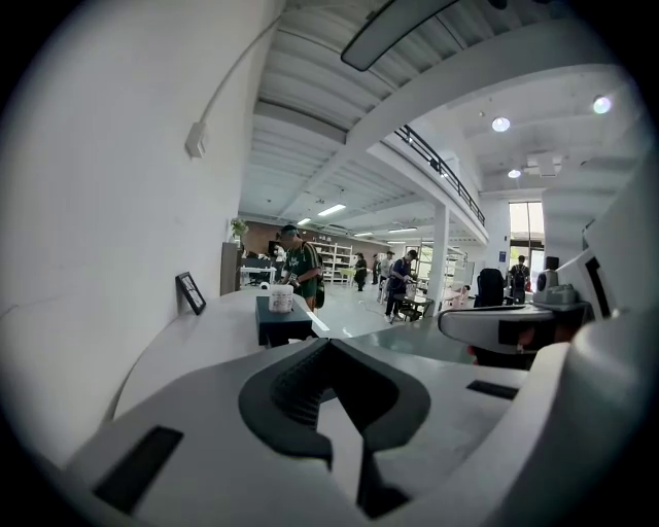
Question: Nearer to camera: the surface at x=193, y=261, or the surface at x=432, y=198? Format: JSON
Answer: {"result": "surface at x=193, y=261"}

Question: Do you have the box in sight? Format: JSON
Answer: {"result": true}

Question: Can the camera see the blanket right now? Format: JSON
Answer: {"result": false}

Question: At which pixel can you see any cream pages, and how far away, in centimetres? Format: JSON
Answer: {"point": null, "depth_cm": null}

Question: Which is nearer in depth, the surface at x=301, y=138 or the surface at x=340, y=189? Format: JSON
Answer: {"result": "surface at x=301, y=138"}

